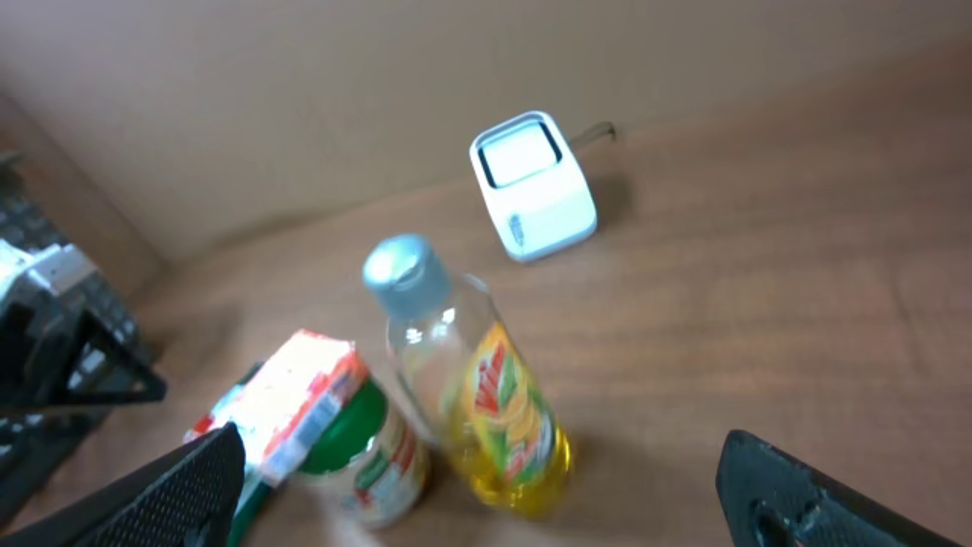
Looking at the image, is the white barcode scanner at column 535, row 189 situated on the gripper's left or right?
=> right
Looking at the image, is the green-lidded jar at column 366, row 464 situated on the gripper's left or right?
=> left
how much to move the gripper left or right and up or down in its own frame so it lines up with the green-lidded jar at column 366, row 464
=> left: 6.3cm, then down: 13.6cm
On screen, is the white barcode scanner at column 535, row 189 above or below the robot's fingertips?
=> above
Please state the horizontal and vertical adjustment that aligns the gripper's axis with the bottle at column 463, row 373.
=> left: 0.8cm, then down: 5.7cm
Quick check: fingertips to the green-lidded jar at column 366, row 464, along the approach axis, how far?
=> 12.8cm
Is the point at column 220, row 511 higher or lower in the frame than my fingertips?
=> lower
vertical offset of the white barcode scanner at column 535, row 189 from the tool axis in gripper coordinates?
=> down: 4.3cm
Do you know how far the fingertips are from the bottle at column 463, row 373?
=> 12.0cm
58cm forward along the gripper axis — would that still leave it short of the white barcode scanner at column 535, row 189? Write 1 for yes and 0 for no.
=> 0
